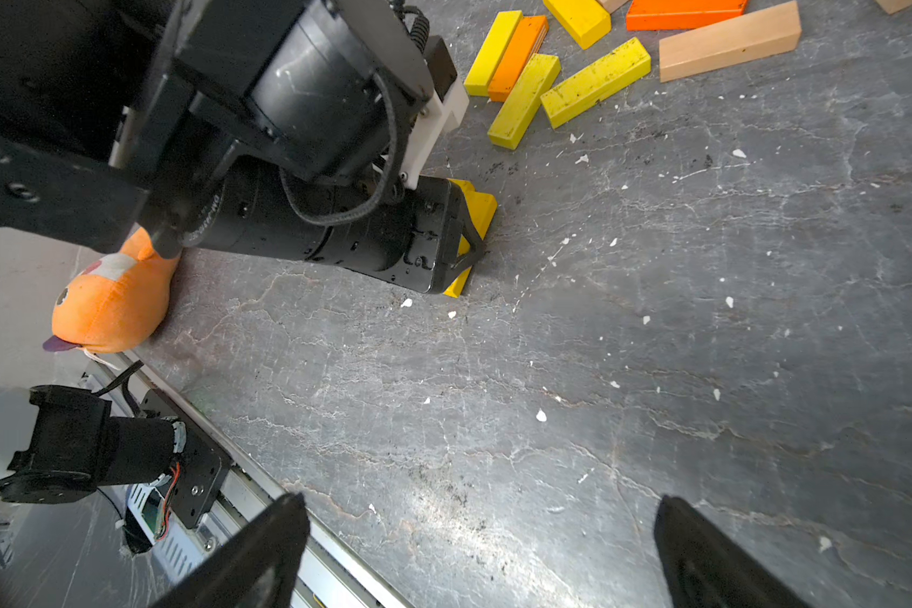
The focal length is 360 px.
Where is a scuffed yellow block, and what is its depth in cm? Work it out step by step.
Position in the image: (492, 52)
Endpoints: (473, 95), (509, 11)
Size in the image = √((509 − 473)² + (95 − 11)²) = 91 px
Actual size ≈ 9.6 cm
Depth = focal length × actual size ÷ size in the image = 360 × 9.6 ÷ 91 = 38.0 cm
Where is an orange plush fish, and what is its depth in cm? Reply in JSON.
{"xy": [111, 308], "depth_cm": 44.3}
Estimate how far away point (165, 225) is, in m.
0.14
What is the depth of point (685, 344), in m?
0.24
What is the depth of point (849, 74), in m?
0.25
